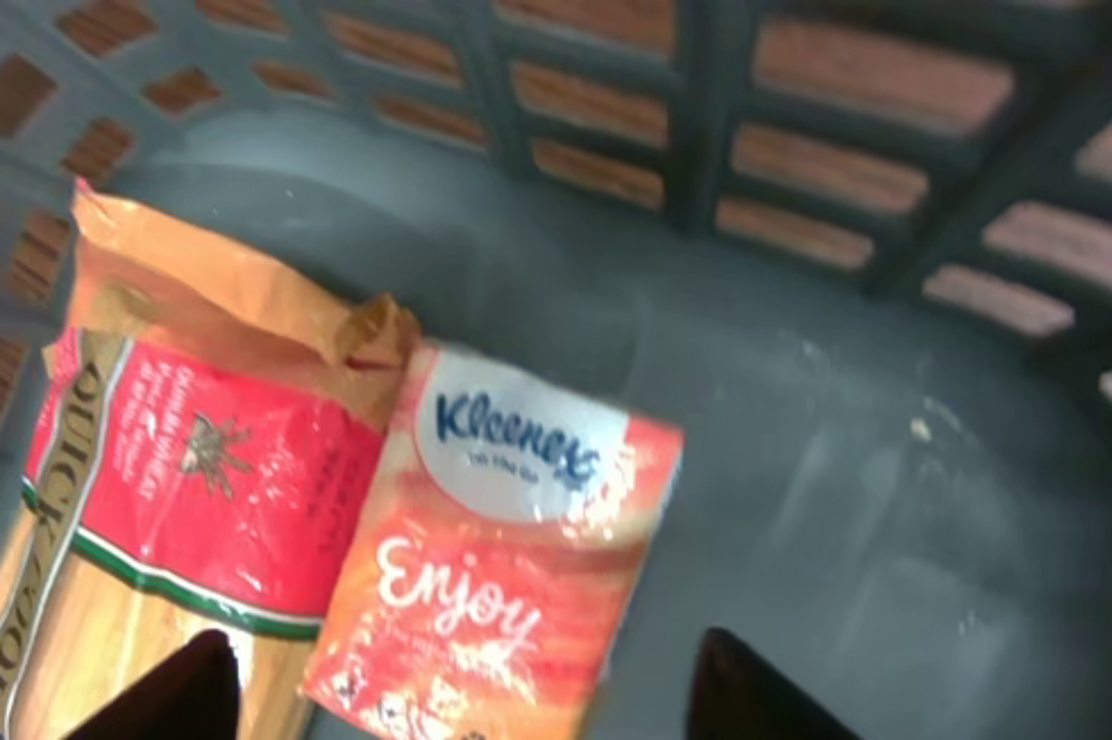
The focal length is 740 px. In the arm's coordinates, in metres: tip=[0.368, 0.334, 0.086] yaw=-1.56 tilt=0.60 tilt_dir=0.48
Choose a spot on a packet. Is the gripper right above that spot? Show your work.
Packet: at (527, 475)
Spot straight below the gripper: (519, 606)
Gap right in the image: about 0.001 m
Gap up in the image: about 0.025 m
Image right, in the arm's axes = (cos(yaw), sin(yaw)) = (cos(-1.56), sin(-1.56)) = (0.011, -1.000)
Image up, in the arm's axes = (-sin(yaw), cos(yaw)) = (1.000, 0.011)
Move = gap right * image right + gap up * image up = 0.001 * (0.011, -1.000) + 0.025 * (1.000, 0.011) = (0.025, -0.001) m
New position = tip + move = (0.368, 0.334) + (0.025, -0.001) = (0.393, 0.333) m
Length of the move = sqrt(0.025^2 + (-0.001)^2) = 0.025 m
Lined up (within 0.02 m)? 0.025 >= 0.02, so no
